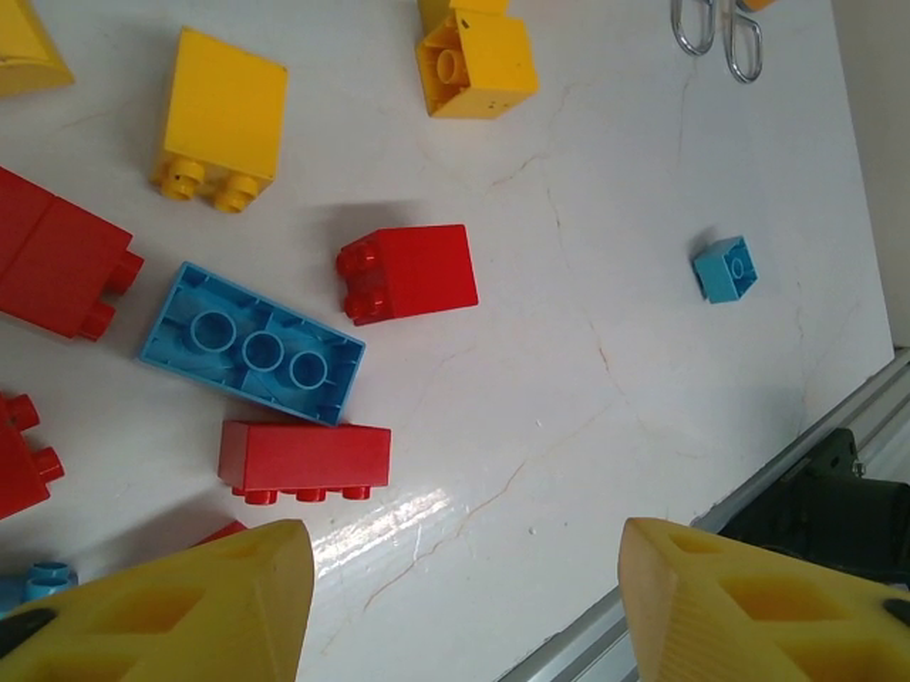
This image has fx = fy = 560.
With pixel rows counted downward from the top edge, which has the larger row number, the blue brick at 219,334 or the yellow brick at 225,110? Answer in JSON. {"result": "the blue brick"}
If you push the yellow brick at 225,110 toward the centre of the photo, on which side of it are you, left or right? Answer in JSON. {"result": "left"}
